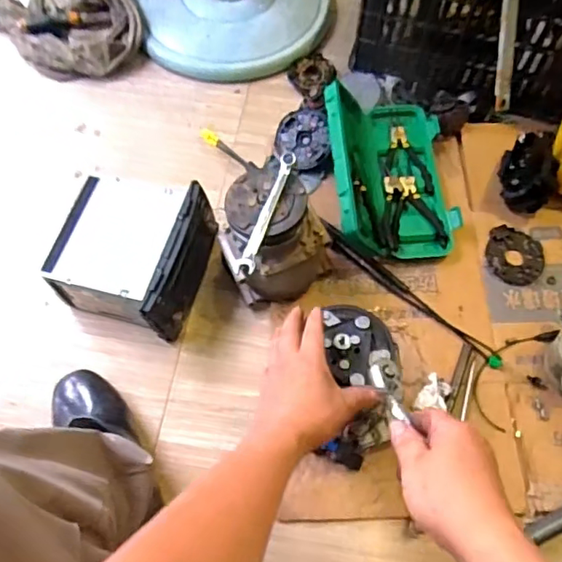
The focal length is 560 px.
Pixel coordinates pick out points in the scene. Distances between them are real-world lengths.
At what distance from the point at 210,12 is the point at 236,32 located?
3.17 inches

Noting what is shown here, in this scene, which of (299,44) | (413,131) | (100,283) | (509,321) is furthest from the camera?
(299,44)

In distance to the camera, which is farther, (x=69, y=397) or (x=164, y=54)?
(x=164, y=54)

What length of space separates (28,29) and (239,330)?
775 mm

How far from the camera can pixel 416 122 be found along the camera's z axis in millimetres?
974

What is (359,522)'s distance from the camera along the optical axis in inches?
28.91

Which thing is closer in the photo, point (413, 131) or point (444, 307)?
point (444, 307)

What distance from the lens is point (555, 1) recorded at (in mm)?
854

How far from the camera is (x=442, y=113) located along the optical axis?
978 millimetres

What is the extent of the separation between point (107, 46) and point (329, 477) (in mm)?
868

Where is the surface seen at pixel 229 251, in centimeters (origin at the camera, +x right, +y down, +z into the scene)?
(-7.3, -4.2, 79.9)

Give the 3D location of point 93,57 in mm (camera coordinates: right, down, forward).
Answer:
(-356, -425, 1072)

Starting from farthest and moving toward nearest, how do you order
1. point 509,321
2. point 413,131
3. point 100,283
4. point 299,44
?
point 299,44
point 413,131
point 509,321
point 100,283

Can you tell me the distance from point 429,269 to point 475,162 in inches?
8.54

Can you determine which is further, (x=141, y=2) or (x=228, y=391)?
(x=141, y=2)

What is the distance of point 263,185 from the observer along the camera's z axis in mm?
722

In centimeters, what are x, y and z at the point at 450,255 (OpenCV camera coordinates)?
(26.8, -4.0, 89.2)

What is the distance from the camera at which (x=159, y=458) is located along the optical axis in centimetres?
76.8

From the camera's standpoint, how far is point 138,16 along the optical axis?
43.28 inches

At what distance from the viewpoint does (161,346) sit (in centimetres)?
85.4

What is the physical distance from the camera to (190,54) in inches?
42.70

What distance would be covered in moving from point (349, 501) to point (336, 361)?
240 millimetres

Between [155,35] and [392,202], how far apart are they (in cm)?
58.4
